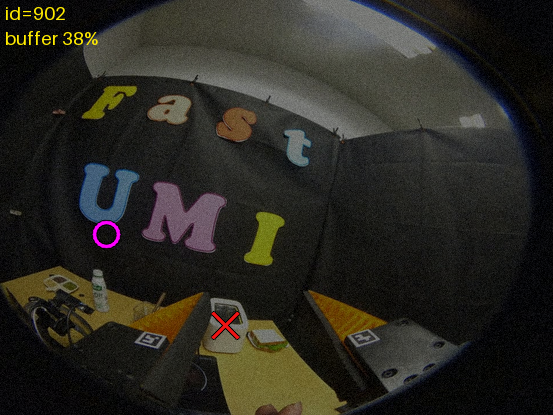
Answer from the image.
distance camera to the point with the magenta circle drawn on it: 24.2 in
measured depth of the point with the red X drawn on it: 16.2 in
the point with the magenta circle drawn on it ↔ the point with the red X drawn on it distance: 29.7 in
